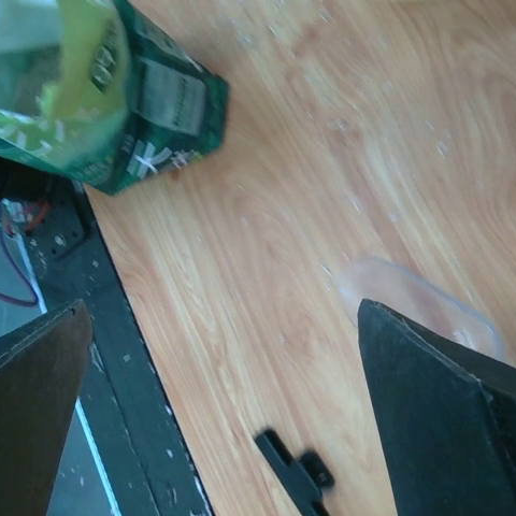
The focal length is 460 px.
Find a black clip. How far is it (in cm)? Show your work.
Pixel: (305, 477)
Edges: (281, 482), (319, 457)
Span in the image = √((319 - 281)² + (482 - 457)²) = 45 px
Actual span ≈ 4.0 cm
Distance from the camera = focal length × actual span / span in the image = 460 × 4.0 / 45 = 40.9 cm
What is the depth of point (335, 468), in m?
0.379
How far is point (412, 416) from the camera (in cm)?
10.4
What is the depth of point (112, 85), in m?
0.302
